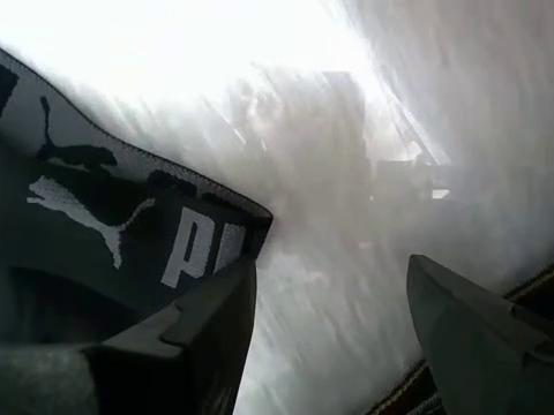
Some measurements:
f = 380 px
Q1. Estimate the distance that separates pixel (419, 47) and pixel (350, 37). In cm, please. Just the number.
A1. 2.1

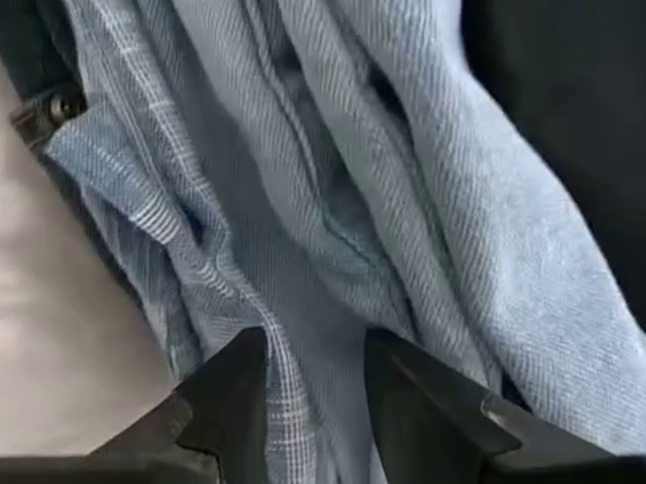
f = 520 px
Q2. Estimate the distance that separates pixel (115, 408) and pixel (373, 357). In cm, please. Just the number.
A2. 11.1

